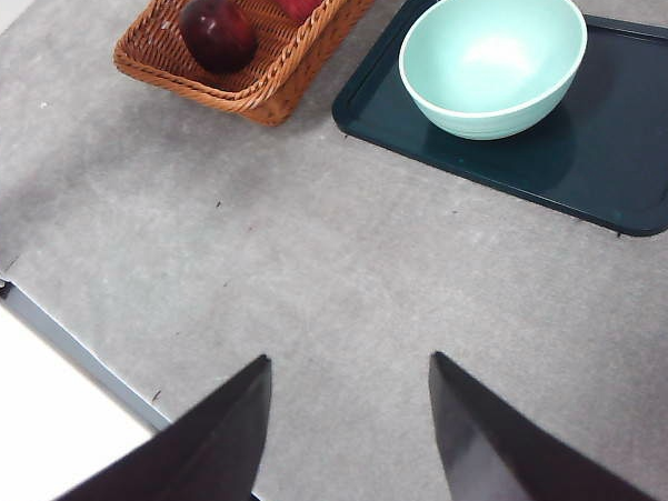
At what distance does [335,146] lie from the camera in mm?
414

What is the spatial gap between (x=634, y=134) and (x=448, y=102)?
12.8 cm

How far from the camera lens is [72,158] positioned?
0.515 metres

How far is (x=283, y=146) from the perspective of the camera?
43.2cm

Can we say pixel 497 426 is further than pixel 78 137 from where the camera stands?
No

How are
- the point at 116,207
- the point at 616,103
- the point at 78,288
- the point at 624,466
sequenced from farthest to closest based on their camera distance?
the point at 116,207 → the point at 78,288 → the point at 616,103 → the point at 624,466

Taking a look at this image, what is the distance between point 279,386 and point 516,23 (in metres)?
0.311

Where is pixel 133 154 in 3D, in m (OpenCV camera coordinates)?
(-0.191, -0.092, 0.488)

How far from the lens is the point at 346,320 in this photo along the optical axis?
1.119 feet

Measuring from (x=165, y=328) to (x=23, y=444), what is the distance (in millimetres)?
135

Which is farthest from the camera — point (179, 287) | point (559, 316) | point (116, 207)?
point (116, 207)

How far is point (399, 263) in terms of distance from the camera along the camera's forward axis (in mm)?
347

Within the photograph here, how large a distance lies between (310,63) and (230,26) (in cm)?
8.2

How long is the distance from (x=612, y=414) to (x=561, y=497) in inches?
9.54

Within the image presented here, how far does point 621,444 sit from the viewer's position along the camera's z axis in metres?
0.261

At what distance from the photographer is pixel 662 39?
0.353 m

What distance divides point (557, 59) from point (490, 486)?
1.114ft

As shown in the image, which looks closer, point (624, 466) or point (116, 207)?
point (624, 466)

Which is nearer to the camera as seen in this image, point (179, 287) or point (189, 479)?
point (189, 479)

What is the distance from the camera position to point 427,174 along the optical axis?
37.3 cm

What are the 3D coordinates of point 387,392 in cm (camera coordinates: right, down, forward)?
(3.3, 8.9, 31.2)

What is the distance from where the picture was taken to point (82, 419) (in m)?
0.376

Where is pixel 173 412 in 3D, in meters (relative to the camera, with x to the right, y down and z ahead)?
(-0.111, 0.113, 0.353)
